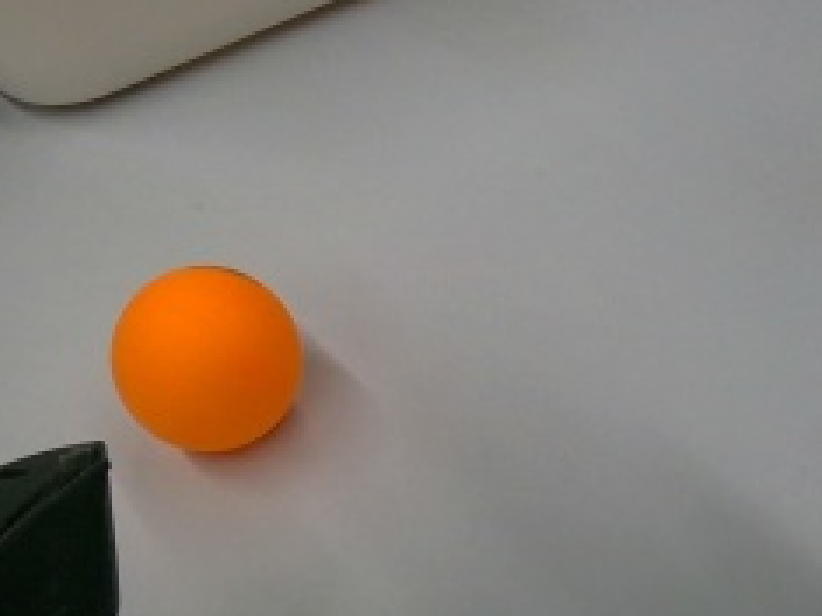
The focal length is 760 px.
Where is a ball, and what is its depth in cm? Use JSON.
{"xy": [204, 358], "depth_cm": 15.0}
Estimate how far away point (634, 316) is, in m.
0.19
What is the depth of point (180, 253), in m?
0.22
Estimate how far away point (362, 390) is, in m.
0.18
